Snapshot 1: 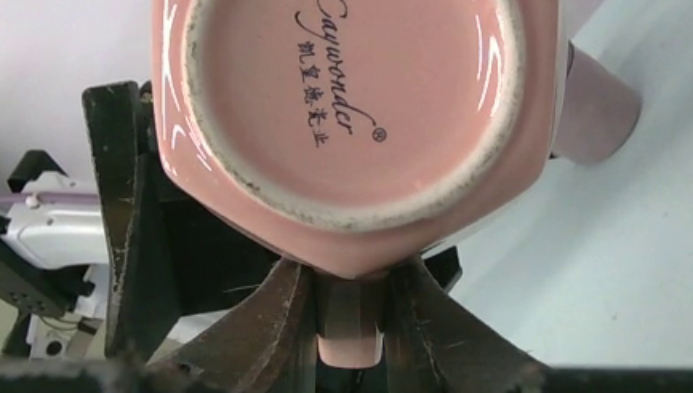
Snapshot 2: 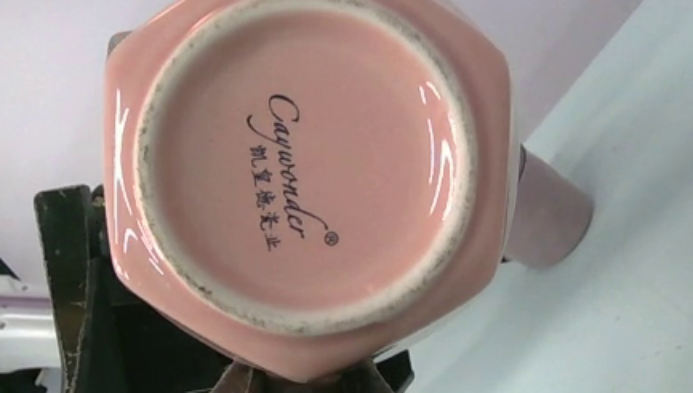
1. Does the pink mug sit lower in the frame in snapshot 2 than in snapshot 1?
yes
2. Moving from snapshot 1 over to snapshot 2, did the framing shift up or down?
up
